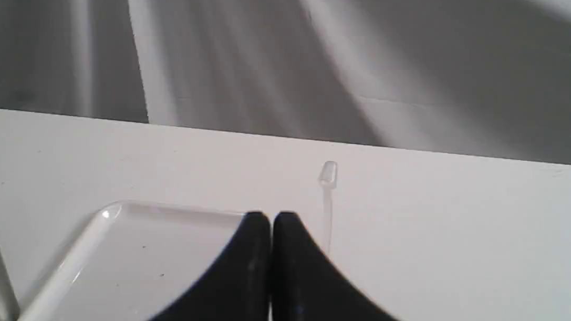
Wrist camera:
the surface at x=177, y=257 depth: 47 cm.
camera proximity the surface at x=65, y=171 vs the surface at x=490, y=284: The surface at x=490, y=284.
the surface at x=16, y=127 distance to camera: 65 cm.
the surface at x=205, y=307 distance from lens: 8 cm.
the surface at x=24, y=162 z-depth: 58 cm.
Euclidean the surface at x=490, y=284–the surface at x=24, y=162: 55 cm.
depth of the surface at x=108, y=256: 46 cm.
